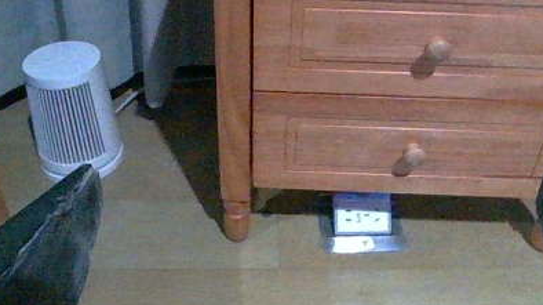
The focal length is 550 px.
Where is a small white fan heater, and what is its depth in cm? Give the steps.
Pixel: (69, 97)
Opposite edges: (32, 119), (111, 103)
Span in pixels = sqrt((111 - 32)**2 + (119 - 103)**2) = 81 px
Physical span ~ 11.4 cm
Distance from the camera = focal length * physical span / span in pixels = 550 * 11.4 / 81 = 77.4 cm
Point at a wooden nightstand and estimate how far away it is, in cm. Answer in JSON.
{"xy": [443, 18], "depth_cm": 54.8}
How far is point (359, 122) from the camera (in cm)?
62.1
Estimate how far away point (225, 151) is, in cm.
64.8
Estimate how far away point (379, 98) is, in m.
0.601
